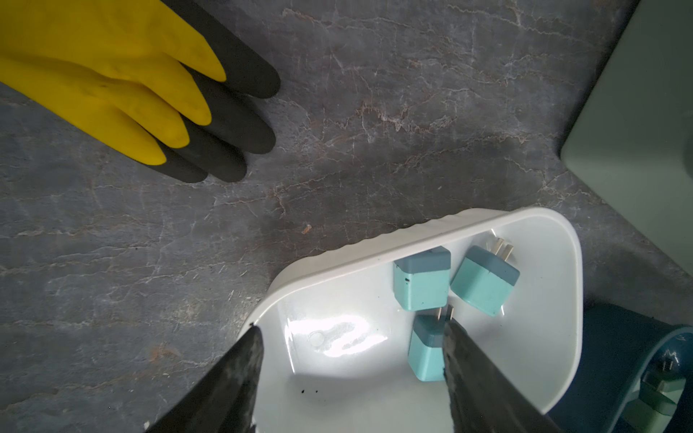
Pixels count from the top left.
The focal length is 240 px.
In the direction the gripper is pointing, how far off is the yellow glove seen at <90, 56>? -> 9.2 centimetres
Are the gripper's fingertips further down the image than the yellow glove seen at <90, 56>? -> yes
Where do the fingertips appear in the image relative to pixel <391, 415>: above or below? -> above
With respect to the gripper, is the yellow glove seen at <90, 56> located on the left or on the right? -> left
